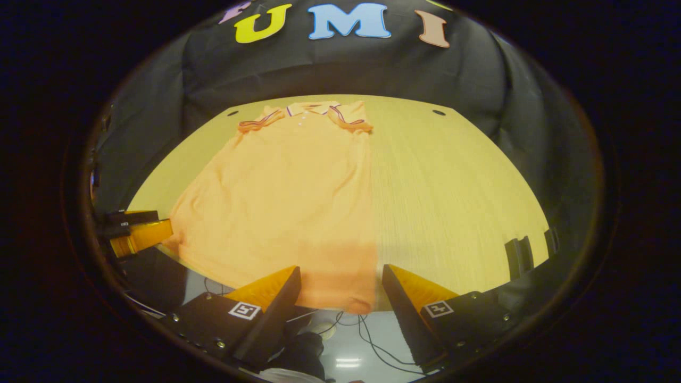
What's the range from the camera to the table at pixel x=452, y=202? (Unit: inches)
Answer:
Around 9.0 inches.
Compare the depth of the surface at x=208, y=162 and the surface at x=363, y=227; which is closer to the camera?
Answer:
The surface at x=363, y=227 sits closer.
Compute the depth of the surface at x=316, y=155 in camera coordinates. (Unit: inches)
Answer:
Roughly 12.0 inches.
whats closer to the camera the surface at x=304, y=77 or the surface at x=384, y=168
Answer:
The surface at x=384, y=168 is the nearer one.
